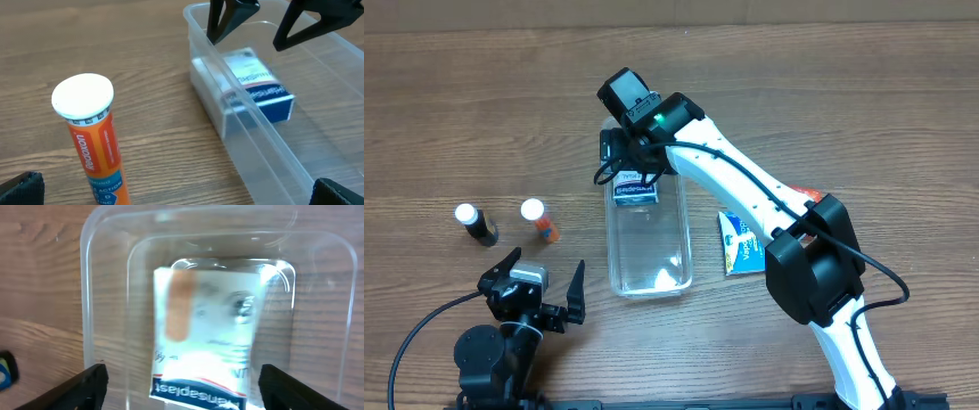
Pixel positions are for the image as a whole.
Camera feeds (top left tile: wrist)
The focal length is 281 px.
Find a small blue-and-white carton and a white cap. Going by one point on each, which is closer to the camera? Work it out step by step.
Small blue-and-white carton: pixel (257, 84), depth ~ 29.5 cm
White cap: pixel (83, 96), depth ~ 15.4 cm
Comparison: 15.4 < 29.5
Closer: white cap
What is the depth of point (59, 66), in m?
0.41
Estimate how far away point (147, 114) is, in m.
0.33
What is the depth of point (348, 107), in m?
0.29
